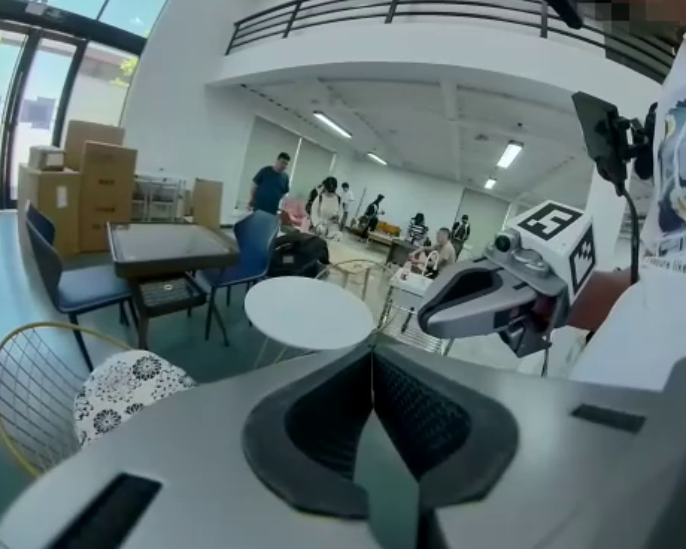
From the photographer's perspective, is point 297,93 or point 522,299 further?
point 297,93

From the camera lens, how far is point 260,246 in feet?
5.175

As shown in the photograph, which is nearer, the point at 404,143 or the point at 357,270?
the point at 357,270

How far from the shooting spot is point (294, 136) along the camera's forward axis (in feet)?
17.154

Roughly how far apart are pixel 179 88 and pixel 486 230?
6853mm

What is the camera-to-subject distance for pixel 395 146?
425.9 cm

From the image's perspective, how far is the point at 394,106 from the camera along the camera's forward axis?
9.419 ft

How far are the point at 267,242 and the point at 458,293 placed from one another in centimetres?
148.6

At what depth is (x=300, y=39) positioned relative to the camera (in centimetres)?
187.3

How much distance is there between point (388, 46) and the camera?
1.432 m

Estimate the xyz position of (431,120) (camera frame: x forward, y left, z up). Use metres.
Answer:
(2.913, -1.401, 2.460)

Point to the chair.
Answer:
(112, 396)

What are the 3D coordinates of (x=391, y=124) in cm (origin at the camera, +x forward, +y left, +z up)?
(366.1, -89.5, 286.5)

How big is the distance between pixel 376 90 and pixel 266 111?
9.680 feet

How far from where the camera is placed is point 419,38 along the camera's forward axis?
50.48 inches

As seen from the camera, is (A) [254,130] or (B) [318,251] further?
(A) [254,130]

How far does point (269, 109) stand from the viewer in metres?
4.204

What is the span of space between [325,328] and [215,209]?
4540mm
